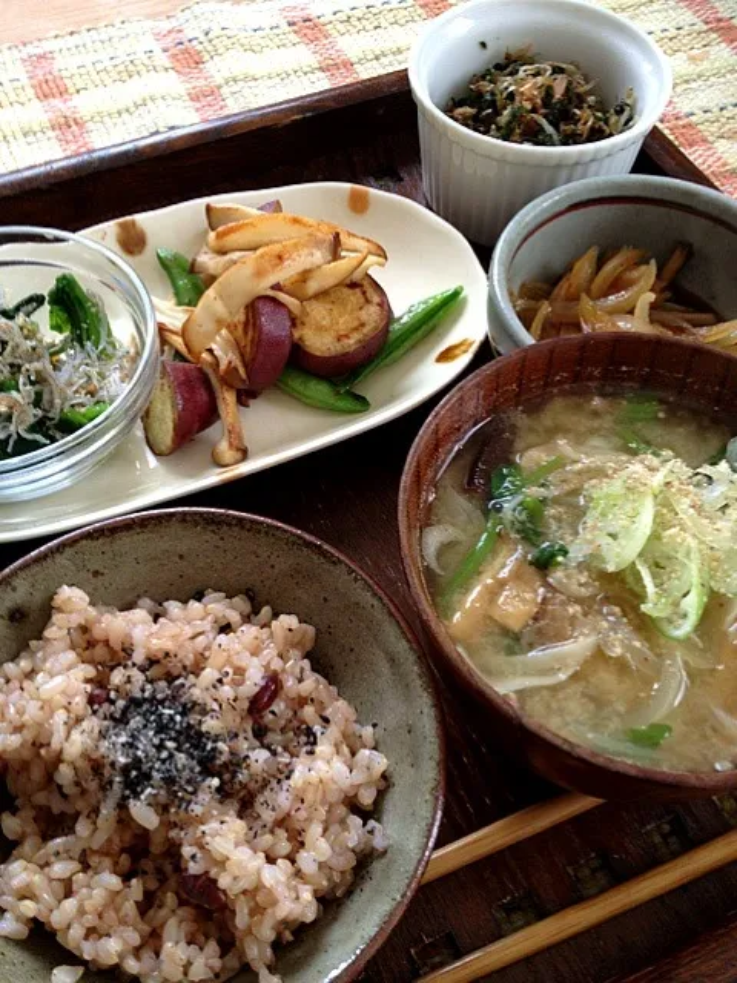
Prompt: Tell me the distance between the wooden chopstick at 505,834 and the onion slice in soup at 547,665.
A: 0.9in
B: 1.7in
Response: B: 1.7in

Prompt: I need the actual distance from the sauteed greens with sesame at 539,103 to the green bean at 406,334, not the on-screen one.
A: 0.8in
B: 1.3in
C: 3.6in
D: 2.1in
Response: C: 3.6in

Prompt: Depth-wise, how much farther is the sauteed greens with sesame at 539,103 than the onion slice in soup at 547,665?
A: 4.6in
B: 8.8in
C: 2.4in
Response: A: 4.6in

